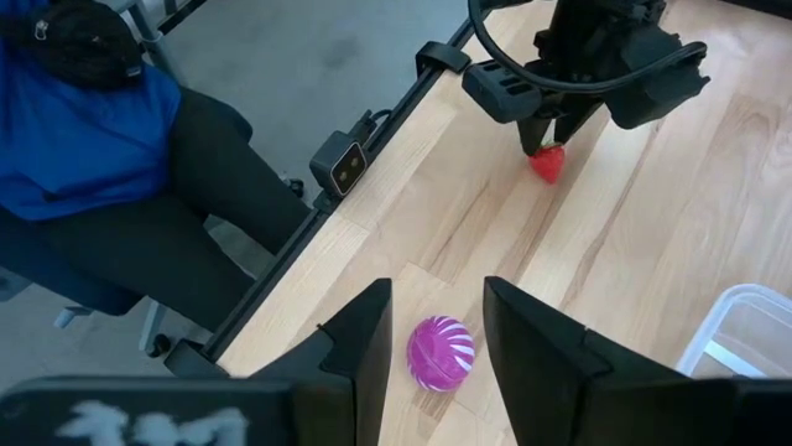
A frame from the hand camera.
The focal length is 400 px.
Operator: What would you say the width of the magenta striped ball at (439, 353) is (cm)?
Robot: 5.1 cm
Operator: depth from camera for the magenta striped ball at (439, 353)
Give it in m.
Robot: 0.288 m
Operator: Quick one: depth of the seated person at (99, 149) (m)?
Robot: 0.641 m
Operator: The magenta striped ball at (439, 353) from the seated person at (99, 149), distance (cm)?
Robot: 65.9 cm
